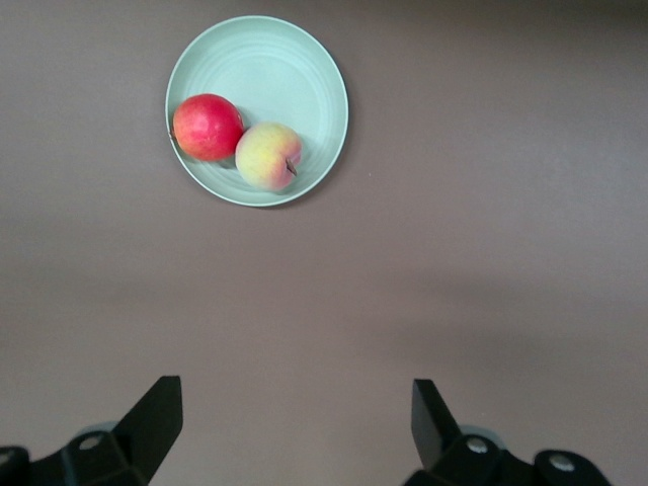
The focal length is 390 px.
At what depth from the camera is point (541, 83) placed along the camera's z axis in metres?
0.486

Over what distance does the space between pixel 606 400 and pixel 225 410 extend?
21.15 inches

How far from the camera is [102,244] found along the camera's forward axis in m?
0.536

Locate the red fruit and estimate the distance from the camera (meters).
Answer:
(207, 127), 0.440 meters

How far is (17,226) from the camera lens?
53.6cm

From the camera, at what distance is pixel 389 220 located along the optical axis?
51.7 cm

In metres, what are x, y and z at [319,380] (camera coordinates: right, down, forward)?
(-0.010, 0.191, 0.552)

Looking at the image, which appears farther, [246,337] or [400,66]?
[246,337]

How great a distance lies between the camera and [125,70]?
1.646ft

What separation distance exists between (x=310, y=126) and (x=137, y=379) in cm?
43.5

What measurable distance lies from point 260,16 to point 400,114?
0.205m

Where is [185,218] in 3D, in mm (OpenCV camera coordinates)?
(-190, -36, 527)

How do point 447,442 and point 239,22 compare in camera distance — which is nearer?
point 447,442

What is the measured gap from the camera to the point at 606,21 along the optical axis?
0.473 m

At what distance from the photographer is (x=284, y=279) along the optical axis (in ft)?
1.750

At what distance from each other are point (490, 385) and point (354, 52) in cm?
48.1

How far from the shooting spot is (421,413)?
131 mm

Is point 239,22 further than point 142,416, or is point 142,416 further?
point 239,22

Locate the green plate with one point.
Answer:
(278, 72)
